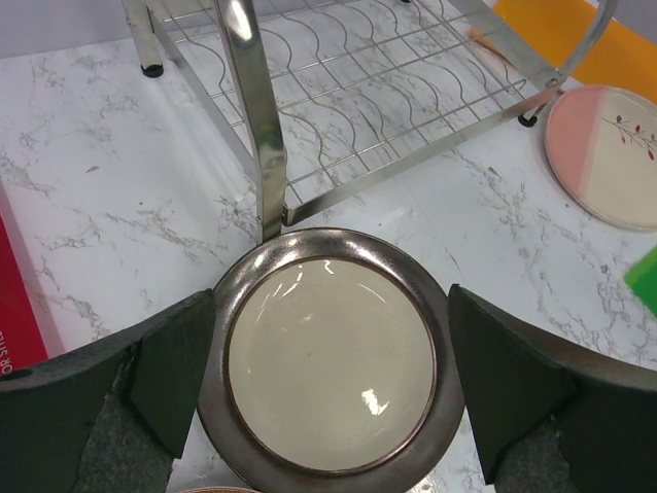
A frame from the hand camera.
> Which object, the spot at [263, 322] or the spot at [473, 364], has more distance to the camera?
The spot at [263, 322]
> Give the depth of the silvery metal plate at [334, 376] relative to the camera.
34.6 cm
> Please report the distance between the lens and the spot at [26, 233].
36.0 cm
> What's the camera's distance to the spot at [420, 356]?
36.1 cm
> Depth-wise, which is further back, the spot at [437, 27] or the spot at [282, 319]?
The spot at [437, 27]
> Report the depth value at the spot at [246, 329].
35.1 cm
